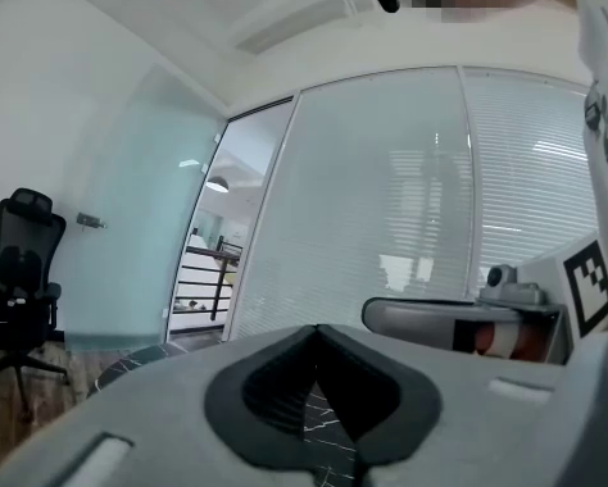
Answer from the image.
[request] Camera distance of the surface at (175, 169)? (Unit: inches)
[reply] I'd estimate 57.4 inches.
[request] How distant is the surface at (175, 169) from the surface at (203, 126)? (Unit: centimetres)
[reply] It comes to 50.3 centimetres.
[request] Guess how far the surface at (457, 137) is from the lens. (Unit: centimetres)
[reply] Looks like 66.0 centimetres.
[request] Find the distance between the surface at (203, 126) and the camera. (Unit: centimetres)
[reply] About 155.0 centimetres.
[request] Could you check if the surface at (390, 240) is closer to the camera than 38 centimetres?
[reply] no
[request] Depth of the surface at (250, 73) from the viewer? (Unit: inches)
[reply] 69.2 inches.
